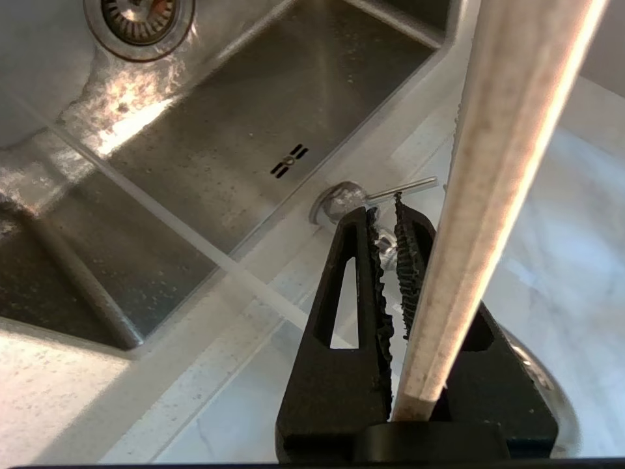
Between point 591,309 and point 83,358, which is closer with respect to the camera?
point 83,358

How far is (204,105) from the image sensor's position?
514 millimetres

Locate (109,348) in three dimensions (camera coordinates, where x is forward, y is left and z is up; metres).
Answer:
(0.379, 0.178, -0.100)

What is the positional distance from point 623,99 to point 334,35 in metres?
0.428

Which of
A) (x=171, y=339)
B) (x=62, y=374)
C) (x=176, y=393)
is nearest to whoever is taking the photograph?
(x=62, y=374)

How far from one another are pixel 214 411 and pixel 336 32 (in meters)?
0.483

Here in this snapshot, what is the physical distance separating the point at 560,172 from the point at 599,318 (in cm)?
19.8

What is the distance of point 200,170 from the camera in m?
0.484

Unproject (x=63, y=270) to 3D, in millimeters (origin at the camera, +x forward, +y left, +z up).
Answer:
(441, 252, -36)

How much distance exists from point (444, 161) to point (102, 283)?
0.440 metres

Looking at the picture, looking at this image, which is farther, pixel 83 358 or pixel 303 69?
pixel 303 69

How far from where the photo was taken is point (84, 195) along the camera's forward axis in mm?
483

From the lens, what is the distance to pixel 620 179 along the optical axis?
0.521m

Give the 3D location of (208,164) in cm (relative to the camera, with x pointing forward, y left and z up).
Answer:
(48.6, 11.9, 8.0)

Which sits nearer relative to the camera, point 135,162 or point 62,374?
point 62,374

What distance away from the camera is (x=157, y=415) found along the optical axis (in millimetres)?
474

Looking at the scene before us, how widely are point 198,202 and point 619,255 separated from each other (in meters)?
0.504

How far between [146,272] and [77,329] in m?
0.099

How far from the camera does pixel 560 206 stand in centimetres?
51.7

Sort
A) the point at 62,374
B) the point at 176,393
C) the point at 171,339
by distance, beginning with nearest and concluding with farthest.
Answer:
the point at 62,374, the point at 171,339, the point at 176,393

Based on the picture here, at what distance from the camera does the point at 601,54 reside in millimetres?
553

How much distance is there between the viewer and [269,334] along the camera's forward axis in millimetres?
500

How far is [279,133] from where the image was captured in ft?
1.615
